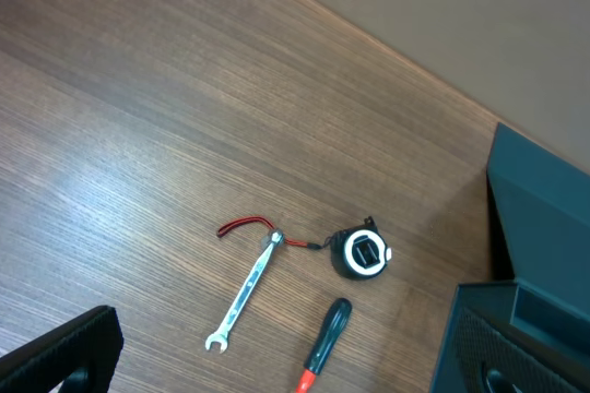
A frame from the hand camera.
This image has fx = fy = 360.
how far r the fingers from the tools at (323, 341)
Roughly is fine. 27 centimetres
